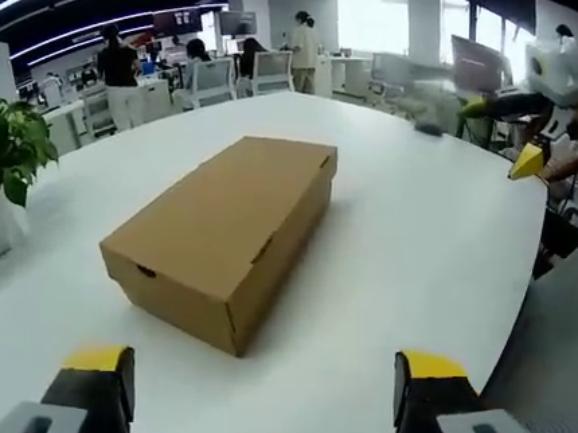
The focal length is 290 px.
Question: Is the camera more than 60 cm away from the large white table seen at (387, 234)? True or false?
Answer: false

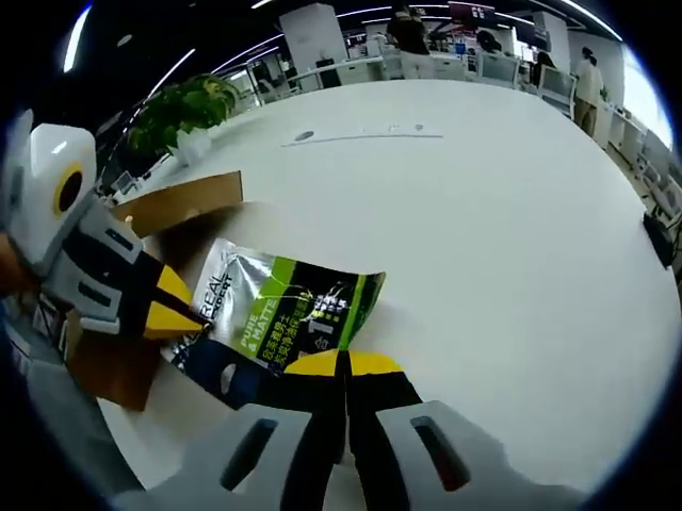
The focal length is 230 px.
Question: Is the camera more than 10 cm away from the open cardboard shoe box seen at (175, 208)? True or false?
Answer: true

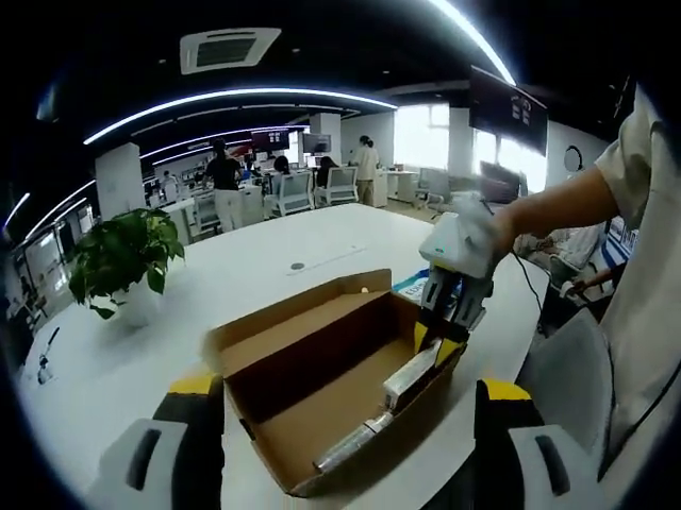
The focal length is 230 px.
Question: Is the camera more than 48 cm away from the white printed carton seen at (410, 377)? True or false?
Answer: false

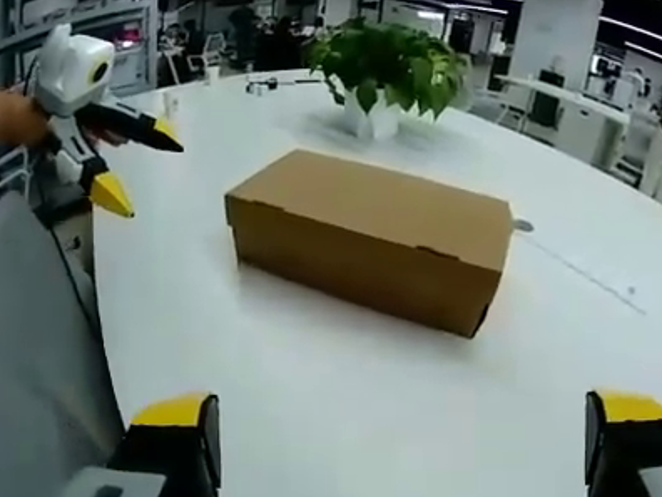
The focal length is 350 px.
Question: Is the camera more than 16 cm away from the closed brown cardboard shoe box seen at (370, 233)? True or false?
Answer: true

